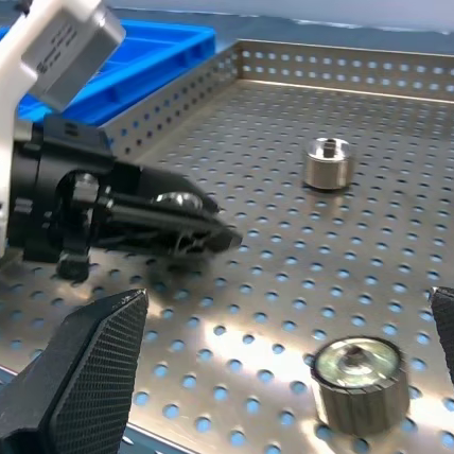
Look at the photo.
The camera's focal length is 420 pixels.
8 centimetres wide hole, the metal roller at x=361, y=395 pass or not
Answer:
yes
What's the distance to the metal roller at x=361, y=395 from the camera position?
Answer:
roughly 15 centimetres
